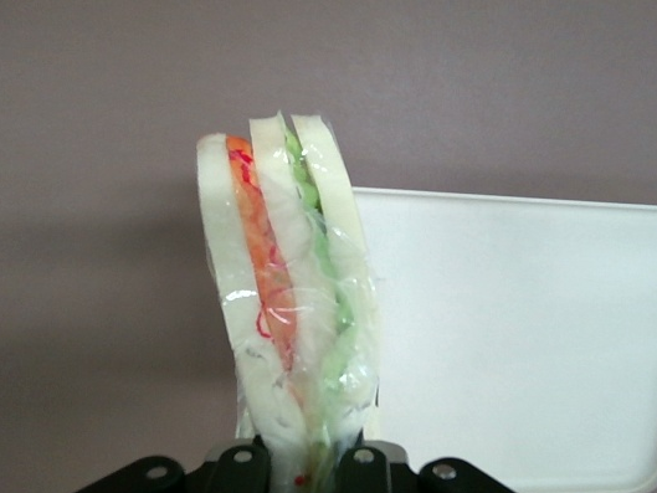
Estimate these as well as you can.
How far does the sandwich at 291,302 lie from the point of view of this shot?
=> It's 14.5 centimetres away.
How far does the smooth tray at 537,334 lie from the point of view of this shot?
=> It's 38.6 centimetres away.
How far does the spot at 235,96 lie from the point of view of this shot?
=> It's 34.0 centimetres away.
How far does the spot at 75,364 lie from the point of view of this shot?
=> It's 36.3 centimetres away.
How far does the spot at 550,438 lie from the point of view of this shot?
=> It's 40.2 centimetres away.
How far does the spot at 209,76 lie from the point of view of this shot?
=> It's 33.7 centimetres away.
